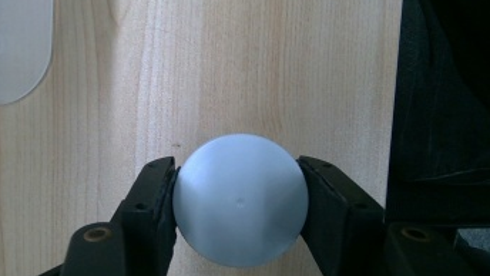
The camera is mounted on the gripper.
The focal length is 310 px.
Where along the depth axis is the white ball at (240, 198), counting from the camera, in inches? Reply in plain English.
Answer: The white ball at (240, 198) is at a depth of 3.3 in.
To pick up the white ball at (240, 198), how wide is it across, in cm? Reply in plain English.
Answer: The estimated width of the white ball at (240, 198) is 3.7 cm.
